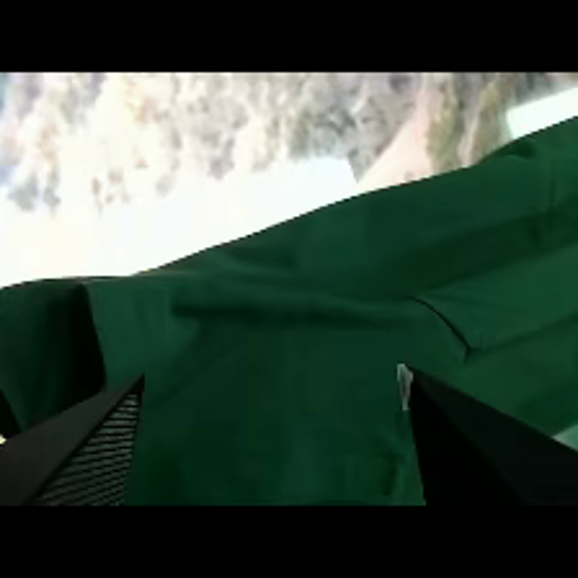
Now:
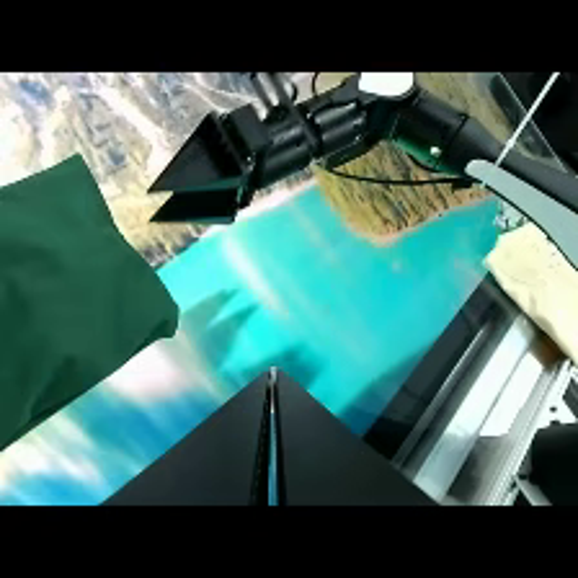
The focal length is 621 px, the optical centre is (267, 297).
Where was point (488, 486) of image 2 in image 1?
out of view
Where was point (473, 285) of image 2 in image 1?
out of view
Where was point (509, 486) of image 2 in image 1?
out of view
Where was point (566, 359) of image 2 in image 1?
out of view
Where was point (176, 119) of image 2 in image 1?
out of view
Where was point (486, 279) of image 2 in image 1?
out of view
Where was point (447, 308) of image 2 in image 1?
out of view
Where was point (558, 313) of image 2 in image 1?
out of view
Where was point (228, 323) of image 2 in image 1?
out of view
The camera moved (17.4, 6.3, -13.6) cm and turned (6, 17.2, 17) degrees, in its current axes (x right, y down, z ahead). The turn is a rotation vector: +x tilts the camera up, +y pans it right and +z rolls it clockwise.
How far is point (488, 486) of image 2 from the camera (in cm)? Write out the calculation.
Match in image 1: out of view, so can't triangulate
Depth ≈ 72.4 cm
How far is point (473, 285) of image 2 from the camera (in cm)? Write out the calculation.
Match in image 1: out of view, so can't triangulate
Depth ≈ 86.5 cm
